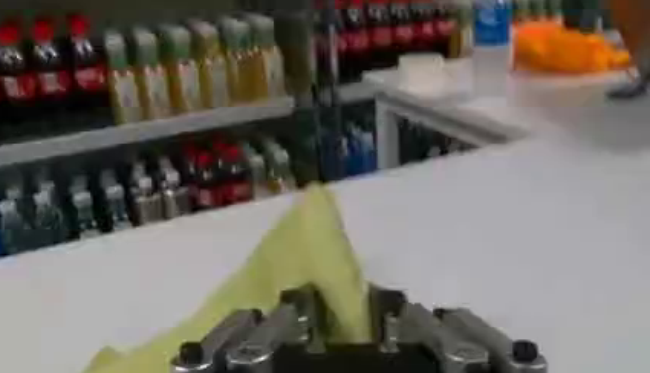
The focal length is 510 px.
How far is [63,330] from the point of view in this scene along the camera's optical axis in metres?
0.369

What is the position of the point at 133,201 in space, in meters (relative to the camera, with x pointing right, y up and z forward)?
(-0.480, -0.036, 1.252)

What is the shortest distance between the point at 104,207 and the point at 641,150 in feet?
3.651

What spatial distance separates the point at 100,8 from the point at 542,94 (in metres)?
1.132

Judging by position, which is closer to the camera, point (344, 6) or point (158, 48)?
point (158, 48)

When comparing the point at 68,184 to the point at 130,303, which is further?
the point at 68,184

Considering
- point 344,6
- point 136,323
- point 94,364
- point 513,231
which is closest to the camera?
point 94,364

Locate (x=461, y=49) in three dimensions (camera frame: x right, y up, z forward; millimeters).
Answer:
(403, 407, 1499)

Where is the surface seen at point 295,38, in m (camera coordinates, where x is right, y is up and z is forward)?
(-0.072, 0.362, 1.229)

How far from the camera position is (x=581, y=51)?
104.8cm

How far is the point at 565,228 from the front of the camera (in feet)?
1.538

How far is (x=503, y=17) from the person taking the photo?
903 millimetres

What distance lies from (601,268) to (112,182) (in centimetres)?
114.0

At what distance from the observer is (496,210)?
51.0 centimetres

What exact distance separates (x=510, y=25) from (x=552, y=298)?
683 millimetres

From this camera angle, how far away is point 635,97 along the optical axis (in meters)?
0.883

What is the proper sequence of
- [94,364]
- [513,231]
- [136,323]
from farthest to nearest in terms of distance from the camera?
[513,231] > [136,323] > [94,364]

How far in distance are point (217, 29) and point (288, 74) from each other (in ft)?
0.680

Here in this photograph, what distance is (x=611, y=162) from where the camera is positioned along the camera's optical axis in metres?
0.609

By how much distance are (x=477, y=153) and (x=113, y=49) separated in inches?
33.80

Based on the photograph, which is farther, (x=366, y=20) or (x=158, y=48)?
(x=366, y=20)

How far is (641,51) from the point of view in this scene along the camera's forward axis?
0.924 meters

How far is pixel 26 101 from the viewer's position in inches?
42.20
